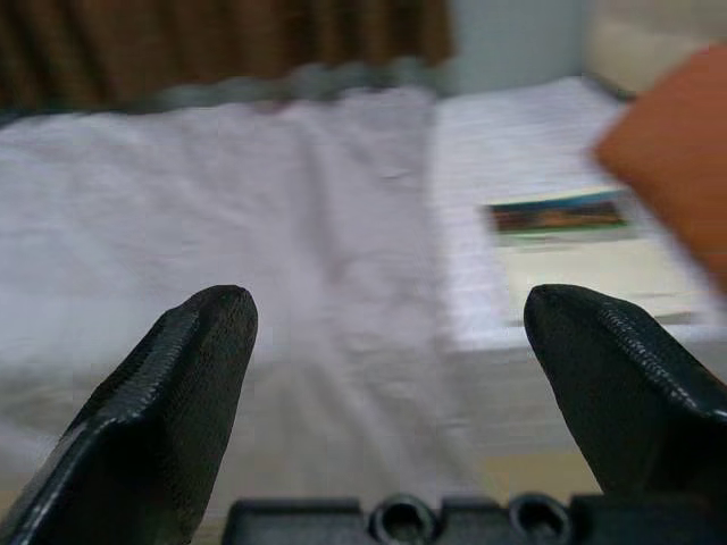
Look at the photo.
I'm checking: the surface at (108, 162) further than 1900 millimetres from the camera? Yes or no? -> No.
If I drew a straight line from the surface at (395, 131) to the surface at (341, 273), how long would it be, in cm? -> 49.4
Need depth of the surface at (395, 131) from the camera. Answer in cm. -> 100.1
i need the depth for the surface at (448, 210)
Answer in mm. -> 752
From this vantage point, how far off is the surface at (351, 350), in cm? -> 54.0
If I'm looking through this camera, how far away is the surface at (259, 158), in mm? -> 981
